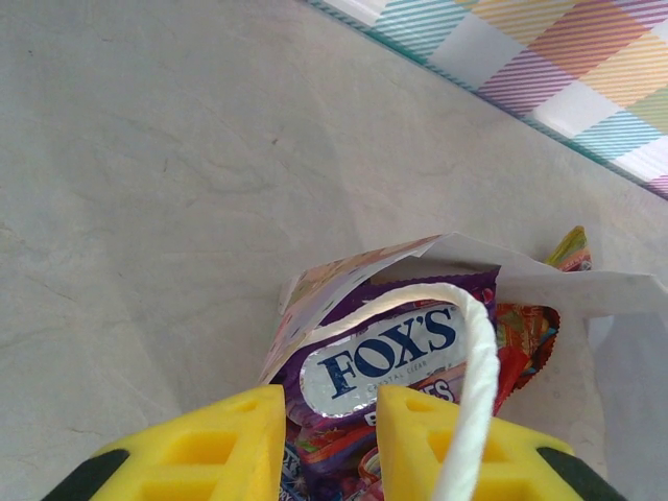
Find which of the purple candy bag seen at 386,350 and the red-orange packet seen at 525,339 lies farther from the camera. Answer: The red-orange packet.
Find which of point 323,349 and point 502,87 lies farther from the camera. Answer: Point 502,87.
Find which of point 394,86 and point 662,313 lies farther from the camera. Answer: Point 394,86.
